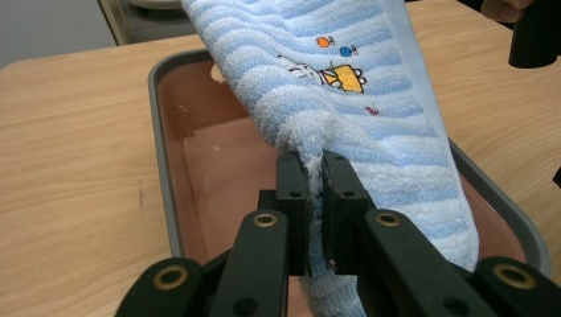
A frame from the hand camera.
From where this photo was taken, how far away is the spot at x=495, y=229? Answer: 7.0 in
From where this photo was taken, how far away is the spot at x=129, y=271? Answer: 8.8 in
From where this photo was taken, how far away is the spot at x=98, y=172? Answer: 11.1 in
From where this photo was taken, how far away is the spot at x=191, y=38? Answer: 17.7 in
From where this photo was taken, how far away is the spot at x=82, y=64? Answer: 15.6 in
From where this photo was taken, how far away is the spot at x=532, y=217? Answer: 10.6 in
